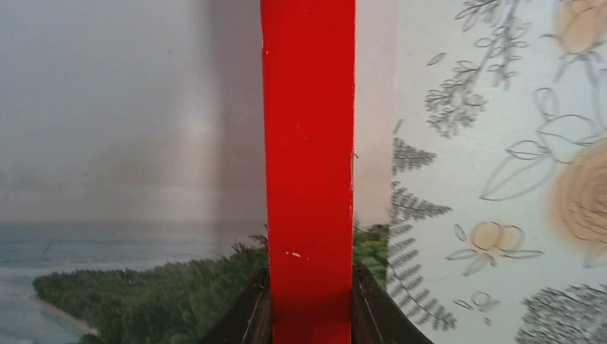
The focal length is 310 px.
In this picture, how far from the camera is the spot at pixel 338,317? 82 mm
Please tell me the depth of the spot at pixel 254,71 as seen from the camera. 98 mm
How distant is the spot at pixel 486,280 from the spot at pixel 320,325? 68 mm
How far from the camera would you say the spot at pixel 486,280 is? 111 mm
How far is the spot at pixel 338,317 located from the spot at pixel 129,211? 79 mm
The spot at pixel 129,211 is how far from the camera? 108 mm
If you measured from the camera, would the spot at pixel 320,325 or the spot at pixel 467,206 be closer? the spot at pixel 320,325
Can you estimate how far the spot at pixel 420,154 is from the spot at pixel 467,206? 25 mm
